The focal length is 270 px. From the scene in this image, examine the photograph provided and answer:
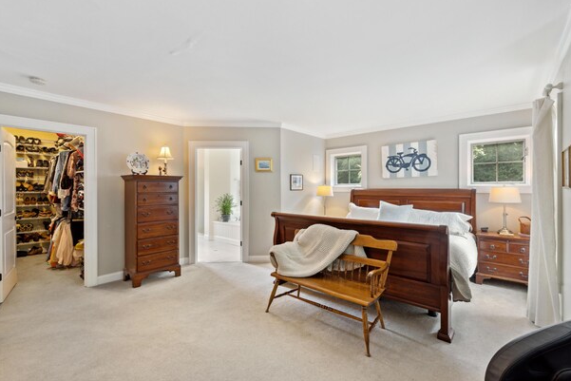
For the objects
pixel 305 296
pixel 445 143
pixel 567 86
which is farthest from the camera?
pixel 445 143

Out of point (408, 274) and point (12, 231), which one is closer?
point (408, 274)

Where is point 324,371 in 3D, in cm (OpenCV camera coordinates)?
(28, 129, 190)

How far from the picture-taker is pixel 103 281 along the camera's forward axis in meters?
3.67

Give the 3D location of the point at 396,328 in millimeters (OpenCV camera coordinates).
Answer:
(1033, 1281, 2490)

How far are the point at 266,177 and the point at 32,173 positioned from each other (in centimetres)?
471

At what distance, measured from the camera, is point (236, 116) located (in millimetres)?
4356

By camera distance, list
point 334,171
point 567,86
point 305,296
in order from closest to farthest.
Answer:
point 567,86 < point 305,296 < point 334,171

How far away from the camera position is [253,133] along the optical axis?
4.80m

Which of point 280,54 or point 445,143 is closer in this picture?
point 280,54

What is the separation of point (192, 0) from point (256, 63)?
2.94 ft

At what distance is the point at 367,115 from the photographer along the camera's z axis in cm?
438

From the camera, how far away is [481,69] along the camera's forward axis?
2663mm

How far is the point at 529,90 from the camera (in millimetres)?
3255

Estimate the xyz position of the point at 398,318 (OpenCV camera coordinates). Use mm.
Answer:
(1127, 1280, 2671)

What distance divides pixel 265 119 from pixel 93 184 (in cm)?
269

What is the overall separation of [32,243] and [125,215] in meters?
2.98

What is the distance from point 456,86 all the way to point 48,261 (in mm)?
6711

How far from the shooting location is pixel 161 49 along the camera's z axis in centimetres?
225

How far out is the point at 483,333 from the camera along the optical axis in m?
2.43

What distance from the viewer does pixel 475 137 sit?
411cm

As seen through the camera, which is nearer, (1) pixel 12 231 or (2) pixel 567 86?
(2) pixel 567 86

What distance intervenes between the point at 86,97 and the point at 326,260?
3536 millimetres
